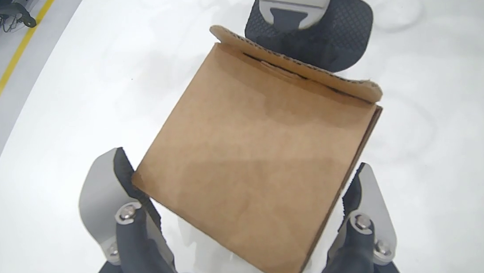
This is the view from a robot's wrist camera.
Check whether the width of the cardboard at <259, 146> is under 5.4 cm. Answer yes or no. No
